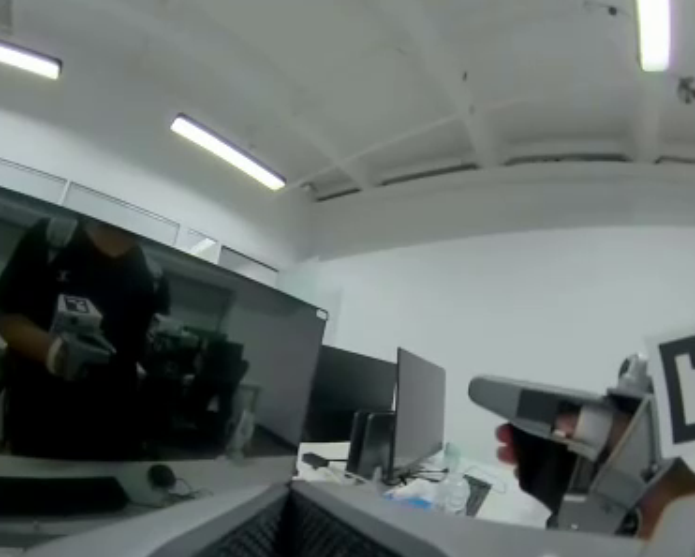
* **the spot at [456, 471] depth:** 108.2 cm
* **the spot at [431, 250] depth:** 288.8 cm
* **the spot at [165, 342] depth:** 25.9 cm
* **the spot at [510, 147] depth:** 277.0 cm
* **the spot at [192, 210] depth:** 274.2 cm
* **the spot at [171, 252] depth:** 27.9 cm
